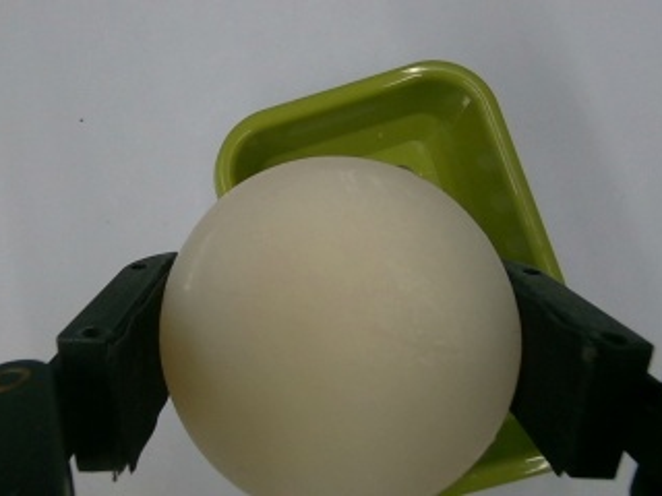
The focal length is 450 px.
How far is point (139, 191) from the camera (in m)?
0.184
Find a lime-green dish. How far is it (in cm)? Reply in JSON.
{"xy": [412, 118], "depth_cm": 15.7}
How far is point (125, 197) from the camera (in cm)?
18.4
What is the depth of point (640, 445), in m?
0.065
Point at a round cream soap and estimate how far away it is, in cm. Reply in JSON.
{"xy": [342, 327], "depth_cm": 7.3}
